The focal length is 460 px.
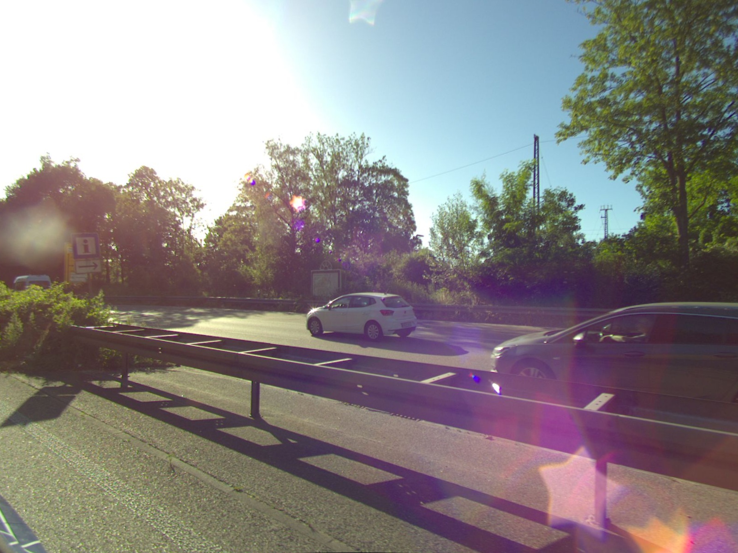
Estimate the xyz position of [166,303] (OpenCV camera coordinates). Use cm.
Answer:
(-1676, 221, 3772)

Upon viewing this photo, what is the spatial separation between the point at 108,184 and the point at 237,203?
22.2 metres

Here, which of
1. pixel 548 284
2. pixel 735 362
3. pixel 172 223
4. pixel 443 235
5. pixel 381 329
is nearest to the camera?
pixel 735 362

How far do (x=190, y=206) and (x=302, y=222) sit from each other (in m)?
29.4

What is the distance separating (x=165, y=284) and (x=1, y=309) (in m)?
32.7

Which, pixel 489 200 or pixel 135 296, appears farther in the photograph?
pixel 135 296

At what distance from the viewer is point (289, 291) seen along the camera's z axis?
3286 centimetres

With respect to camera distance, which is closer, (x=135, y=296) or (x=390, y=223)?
(x=135, y=296)

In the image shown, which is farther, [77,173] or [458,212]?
[77,173]

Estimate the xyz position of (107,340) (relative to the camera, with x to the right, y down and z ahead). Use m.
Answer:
(-4.67, 1.11, 8.11)

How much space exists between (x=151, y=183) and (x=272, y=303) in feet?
98.0

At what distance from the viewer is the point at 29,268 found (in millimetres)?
63224

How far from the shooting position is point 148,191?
52.9 m

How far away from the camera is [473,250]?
25.1 meters

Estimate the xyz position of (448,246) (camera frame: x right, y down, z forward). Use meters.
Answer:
(3.93, -1.45, 22.77)

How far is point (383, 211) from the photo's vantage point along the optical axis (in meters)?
47.1

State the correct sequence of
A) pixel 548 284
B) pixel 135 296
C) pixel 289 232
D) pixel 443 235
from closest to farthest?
pixel 548 284, pixel 443 235, pixel 289 232, pixel 135 296

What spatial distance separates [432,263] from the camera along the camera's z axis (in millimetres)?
24646

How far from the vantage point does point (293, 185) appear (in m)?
32.1

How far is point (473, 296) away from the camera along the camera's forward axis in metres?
21.6

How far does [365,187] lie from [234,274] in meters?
16.3

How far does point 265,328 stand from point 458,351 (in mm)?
9172

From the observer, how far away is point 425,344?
42.4 ft
